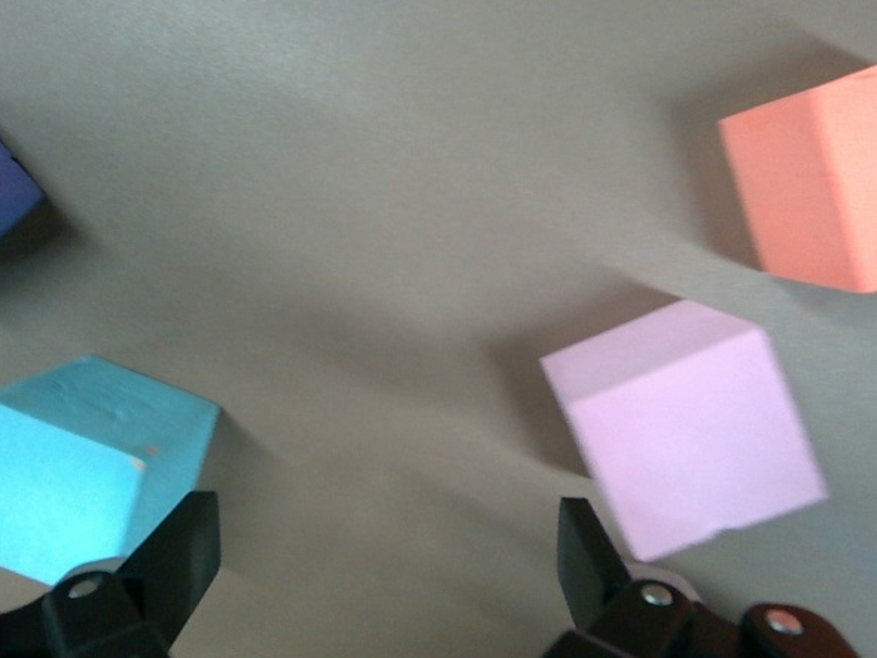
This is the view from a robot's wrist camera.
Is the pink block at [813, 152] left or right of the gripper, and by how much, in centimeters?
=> right: 12.2 cm
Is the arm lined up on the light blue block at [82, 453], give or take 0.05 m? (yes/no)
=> no
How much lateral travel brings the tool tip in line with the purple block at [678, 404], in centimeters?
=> right: 8.3 cm
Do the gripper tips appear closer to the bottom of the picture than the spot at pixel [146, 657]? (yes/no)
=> no
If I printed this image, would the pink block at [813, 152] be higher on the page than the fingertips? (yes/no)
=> yes
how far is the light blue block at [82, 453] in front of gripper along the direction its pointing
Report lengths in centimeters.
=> around 2.8 cm
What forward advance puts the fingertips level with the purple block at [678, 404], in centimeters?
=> around 0.6 cm
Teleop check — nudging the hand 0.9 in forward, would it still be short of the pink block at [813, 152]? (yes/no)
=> no
